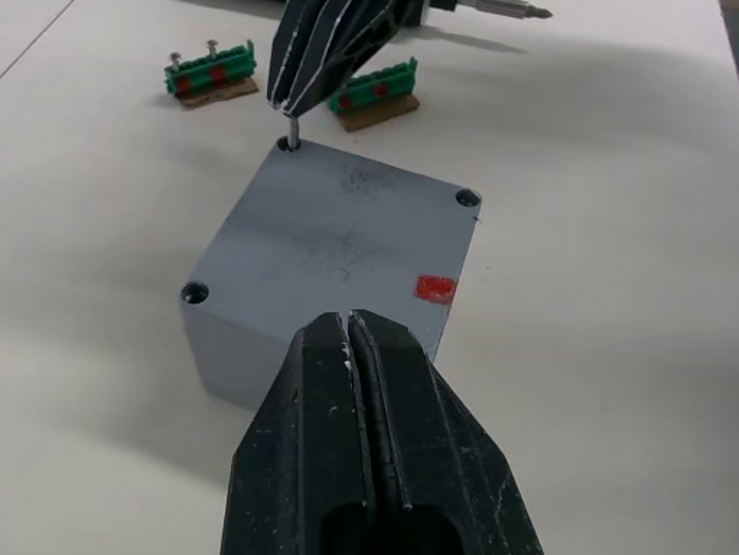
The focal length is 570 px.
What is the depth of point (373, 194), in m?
0.185
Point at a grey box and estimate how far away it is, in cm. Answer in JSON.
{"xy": [334, 229], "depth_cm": 17.7}
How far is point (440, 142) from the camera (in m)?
0.287
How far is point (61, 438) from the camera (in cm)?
19.3
